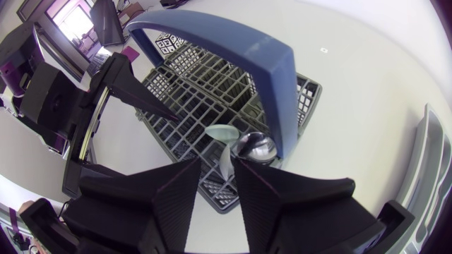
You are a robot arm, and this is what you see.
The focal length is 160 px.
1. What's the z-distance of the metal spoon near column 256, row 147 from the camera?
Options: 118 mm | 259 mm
118 mm
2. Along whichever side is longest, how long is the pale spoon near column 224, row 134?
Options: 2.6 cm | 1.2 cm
2.6 cm
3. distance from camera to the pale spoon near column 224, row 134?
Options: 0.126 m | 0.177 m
0.126 m
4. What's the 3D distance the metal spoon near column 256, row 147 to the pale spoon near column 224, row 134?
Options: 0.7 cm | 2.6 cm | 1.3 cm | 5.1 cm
2.6 cm
